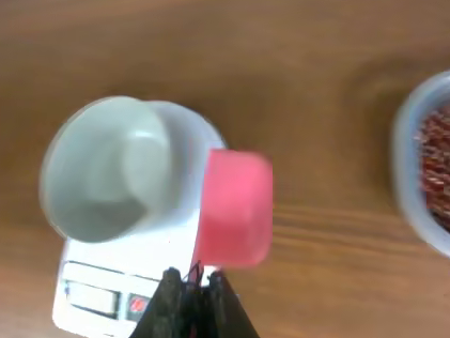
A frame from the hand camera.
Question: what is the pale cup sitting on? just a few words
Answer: a white kitchen scale

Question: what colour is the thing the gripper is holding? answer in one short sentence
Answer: it's a pinkish red.

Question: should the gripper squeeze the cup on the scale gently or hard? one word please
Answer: gently

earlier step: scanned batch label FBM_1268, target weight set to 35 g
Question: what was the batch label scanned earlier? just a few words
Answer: batch label FBM_1268

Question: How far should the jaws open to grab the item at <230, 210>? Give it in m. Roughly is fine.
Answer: 0.02 metres.

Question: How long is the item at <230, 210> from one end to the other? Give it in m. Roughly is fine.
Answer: 0.04 metres.

